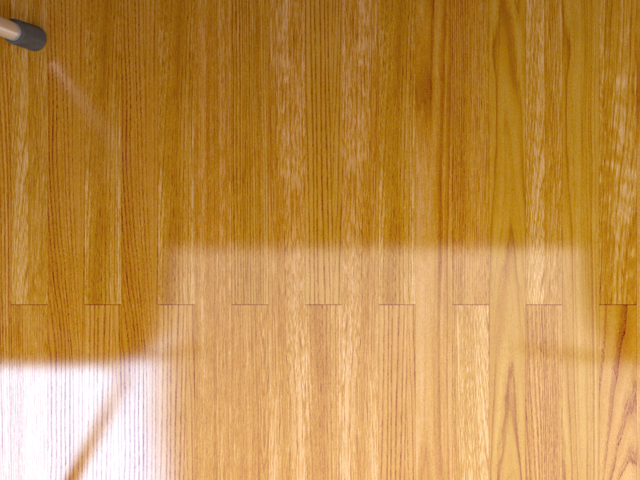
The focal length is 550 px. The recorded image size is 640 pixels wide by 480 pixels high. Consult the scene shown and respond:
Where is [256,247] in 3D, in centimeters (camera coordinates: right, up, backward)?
(-4, -1, -39)

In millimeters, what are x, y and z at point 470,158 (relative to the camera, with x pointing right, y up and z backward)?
(107, 58, -393)

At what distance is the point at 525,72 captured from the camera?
15.5 inches

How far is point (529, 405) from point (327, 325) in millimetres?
153

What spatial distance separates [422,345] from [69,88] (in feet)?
1.01

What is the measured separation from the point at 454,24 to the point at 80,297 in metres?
0.33

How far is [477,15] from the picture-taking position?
0.39 m

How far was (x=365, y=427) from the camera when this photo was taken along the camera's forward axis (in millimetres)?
393

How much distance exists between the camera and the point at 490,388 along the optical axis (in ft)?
1.29

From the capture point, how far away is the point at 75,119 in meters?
0.39

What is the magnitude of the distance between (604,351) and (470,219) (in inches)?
5.2

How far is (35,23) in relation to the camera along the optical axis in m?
0.39

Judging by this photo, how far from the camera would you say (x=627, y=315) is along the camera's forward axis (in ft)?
1.29

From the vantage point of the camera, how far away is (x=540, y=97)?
1.29ft

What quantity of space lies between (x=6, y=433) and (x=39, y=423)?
0.08 feet

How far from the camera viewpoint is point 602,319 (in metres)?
0.39

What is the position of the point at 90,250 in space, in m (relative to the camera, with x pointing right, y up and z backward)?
(-0.16, -0.01, -0.39)

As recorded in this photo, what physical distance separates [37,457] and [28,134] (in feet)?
0.75
